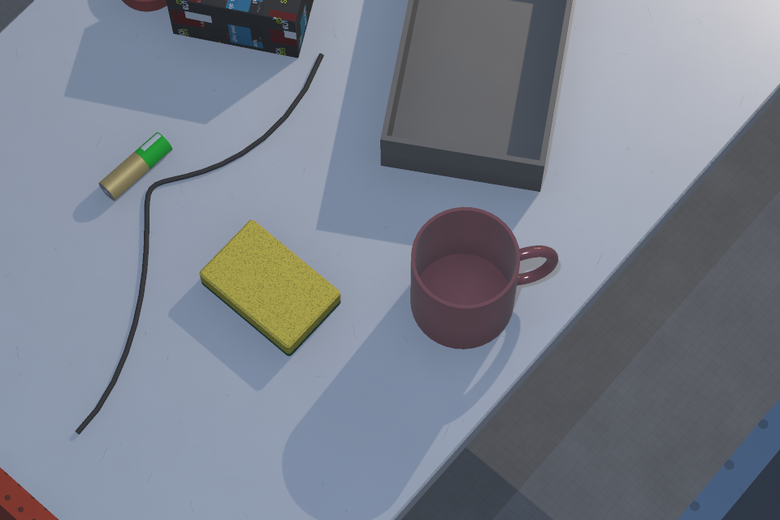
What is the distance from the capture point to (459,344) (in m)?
1.773

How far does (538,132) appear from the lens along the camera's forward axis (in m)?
1.857

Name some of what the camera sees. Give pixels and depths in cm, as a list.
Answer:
- battery [135,166]: 182.7 cm

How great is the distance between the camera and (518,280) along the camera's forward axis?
1777mm

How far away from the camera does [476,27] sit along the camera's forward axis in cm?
189.6

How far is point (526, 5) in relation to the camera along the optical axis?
1904mm

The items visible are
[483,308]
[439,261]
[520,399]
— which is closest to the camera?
[483,308]

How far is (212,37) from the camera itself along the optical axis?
6.192ft

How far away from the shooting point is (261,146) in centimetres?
185.6

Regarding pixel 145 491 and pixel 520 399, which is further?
pixel 520 399

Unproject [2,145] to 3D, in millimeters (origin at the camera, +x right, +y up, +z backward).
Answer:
(-348, 103, -1858)

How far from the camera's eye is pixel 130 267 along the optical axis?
181.4 cm

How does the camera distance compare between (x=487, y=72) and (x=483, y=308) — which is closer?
(x=483, y=308)

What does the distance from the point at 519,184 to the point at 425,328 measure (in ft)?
0.529

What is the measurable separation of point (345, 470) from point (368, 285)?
0.167 meters

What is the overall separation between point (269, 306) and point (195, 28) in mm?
280

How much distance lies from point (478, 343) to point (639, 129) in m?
0.255

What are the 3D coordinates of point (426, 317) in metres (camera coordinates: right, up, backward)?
(0.031, -0.048, -1.747)
